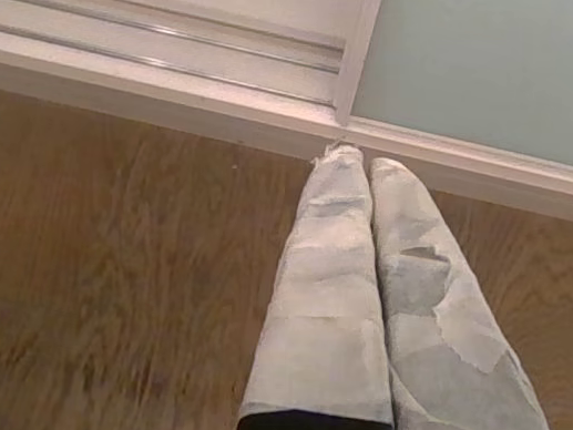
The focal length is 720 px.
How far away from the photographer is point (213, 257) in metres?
0.763

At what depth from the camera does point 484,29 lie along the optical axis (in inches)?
22.41

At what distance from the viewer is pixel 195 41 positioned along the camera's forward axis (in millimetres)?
773

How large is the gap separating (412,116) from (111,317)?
0.368m

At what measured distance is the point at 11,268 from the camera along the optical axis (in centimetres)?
74.4

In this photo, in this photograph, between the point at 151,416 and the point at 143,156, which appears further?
the point at 143,156

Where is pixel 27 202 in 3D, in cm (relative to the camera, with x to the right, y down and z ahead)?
(-27.8, -1.3, 77.1)

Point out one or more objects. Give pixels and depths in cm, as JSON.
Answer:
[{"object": "wood floor", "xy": [27, 314], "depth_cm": 72.8}]

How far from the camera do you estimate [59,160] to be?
0.791 meters

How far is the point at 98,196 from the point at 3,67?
176 mm

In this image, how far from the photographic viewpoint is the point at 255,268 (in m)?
0.761

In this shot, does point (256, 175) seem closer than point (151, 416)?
No

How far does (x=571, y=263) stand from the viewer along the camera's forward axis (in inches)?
30.96

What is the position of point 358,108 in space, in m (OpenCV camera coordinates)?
(0.074, -0.108, 0.719)

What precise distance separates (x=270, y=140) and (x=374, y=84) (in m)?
0.164

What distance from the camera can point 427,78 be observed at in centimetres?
64.6

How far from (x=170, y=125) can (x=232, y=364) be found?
0.278 meters
